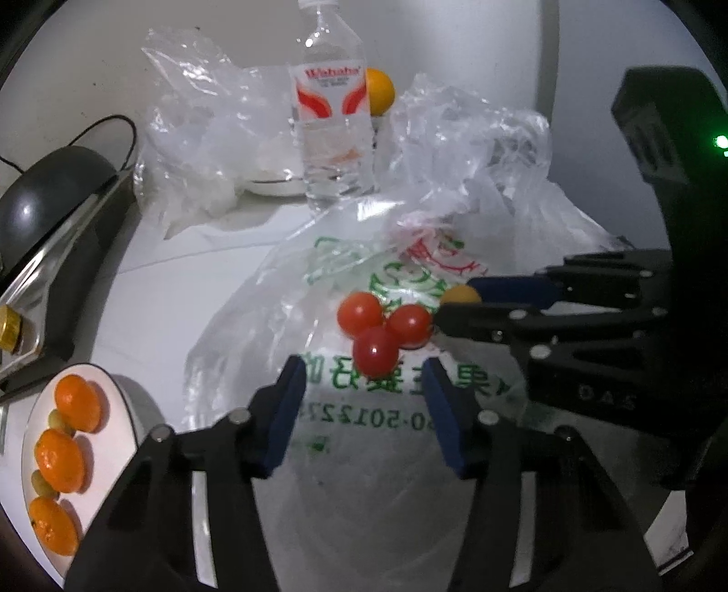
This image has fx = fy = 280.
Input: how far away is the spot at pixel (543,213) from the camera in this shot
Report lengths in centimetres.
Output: 17.4 cm
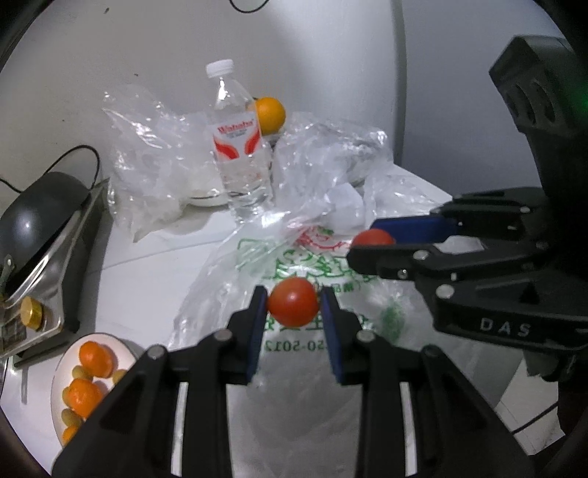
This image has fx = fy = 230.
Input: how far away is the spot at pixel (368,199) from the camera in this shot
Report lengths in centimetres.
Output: 23.8 cm
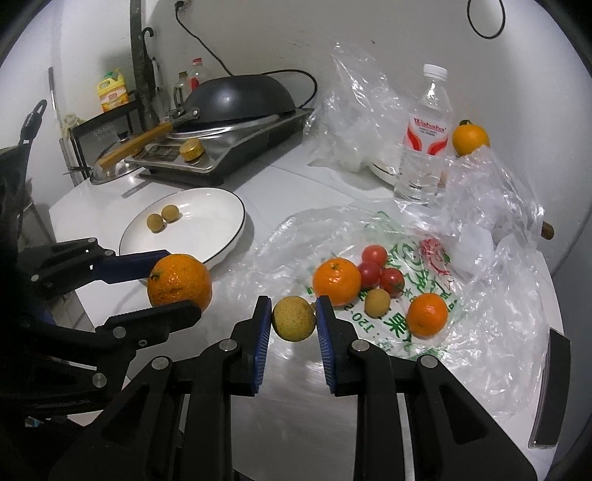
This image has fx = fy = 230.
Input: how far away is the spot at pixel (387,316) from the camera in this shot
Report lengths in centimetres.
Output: 20.0 cm
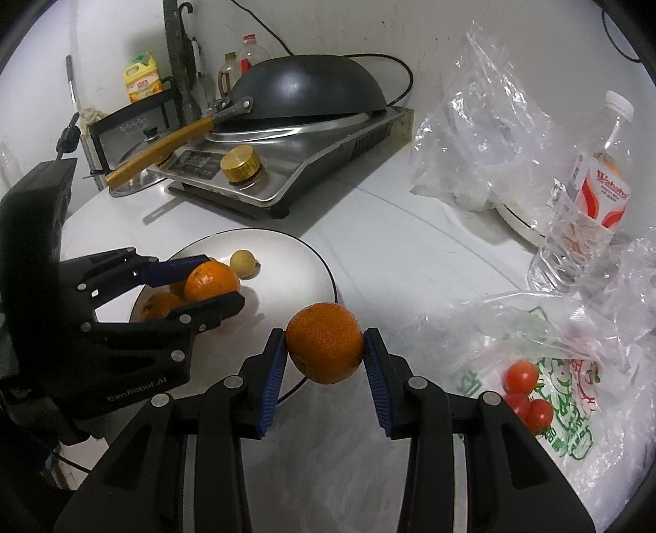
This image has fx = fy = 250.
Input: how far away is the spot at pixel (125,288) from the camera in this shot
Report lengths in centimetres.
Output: 14.0 cm
